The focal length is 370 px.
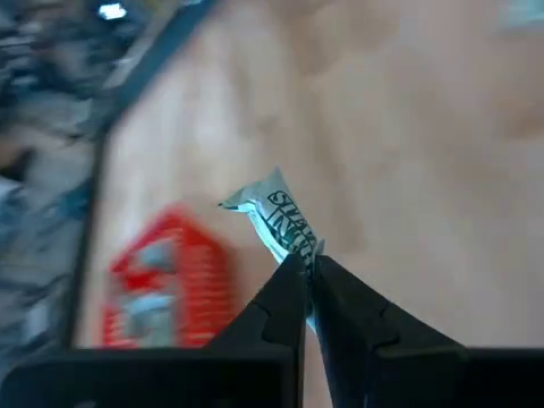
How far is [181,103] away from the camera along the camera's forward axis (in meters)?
0.457

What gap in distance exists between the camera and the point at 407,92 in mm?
218

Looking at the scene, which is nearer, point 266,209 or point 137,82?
point 266,209

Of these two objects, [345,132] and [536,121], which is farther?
[345,132]

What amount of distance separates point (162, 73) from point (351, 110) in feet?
1.293

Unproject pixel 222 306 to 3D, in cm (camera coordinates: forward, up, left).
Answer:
(24.6, -6.9, 3.3)

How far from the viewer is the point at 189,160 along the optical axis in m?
0.391

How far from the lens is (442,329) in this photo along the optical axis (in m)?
0.160

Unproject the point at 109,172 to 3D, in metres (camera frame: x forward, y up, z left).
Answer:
(0.573, 0.048, 0.253)

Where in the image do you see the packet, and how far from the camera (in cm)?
(282, 215), 11.6 cm

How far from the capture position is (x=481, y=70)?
18.9cm

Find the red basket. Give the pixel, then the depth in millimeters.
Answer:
(166, 297), 255 millimeters

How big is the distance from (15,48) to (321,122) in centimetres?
404.7

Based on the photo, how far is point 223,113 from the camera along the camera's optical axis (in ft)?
1.220

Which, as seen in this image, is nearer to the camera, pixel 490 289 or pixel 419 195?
pixel 490 289

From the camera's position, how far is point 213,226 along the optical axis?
12.49 inches

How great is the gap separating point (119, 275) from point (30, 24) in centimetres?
393.2

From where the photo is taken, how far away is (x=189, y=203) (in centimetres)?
36.1

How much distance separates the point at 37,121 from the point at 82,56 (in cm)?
80.1
